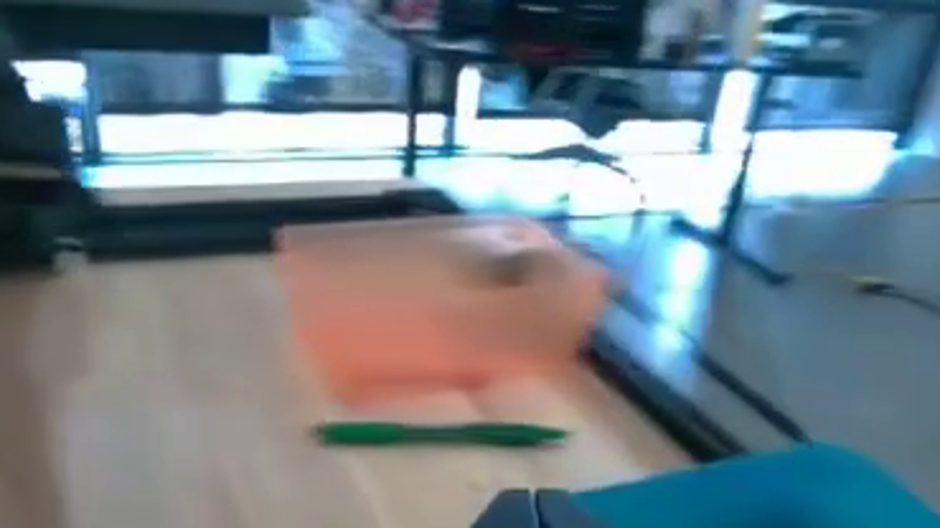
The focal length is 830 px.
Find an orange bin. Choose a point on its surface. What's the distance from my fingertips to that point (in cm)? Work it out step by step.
Where the fingertips would meet: at (541, 524), depth ≈ 10.9 cm
Orange bin: at (438, 300), depth ≈ 47.2 cm
Forward = object depth - fingertip depth = 47.2 - 10.9 = 36.3 cm
Right of the fingertips ≈ -2.4 cm
Down from the fingertips ≈ -6.6 cm
Total distance = sqrt(forward^2 + right^2 + down^2) = sqrt(36.3^2 + (-2.4)^2 + (-6.6)^2) = 37.0 cm
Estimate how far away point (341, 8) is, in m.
3.370
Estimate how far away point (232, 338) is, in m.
0.530
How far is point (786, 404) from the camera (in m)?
2.309
